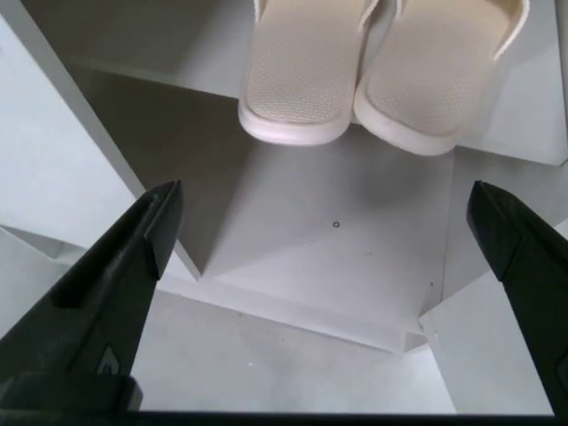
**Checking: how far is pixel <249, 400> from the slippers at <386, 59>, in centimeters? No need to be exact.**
50 cm

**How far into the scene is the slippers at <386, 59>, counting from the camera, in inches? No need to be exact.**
10 in

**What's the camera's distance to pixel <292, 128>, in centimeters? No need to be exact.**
23 cm

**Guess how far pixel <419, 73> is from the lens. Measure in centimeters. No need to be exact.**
24 cm

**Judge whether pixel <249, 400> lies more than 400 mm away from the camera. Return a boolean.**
true

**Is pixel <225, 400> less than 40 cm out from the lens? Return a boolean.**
false

